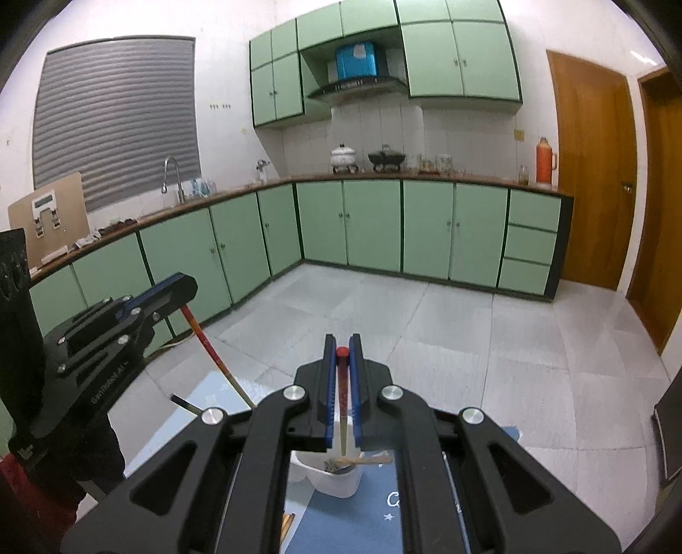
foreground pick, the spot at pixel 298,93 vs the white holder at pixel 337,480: The white holder at pixel 337,480
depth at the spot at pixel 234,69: 1.75m
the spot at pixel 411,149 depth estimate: 2.01m
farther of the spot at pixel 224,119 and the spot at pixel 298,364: The spot at pixel 224,119
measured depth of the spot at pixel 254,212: 1.80m
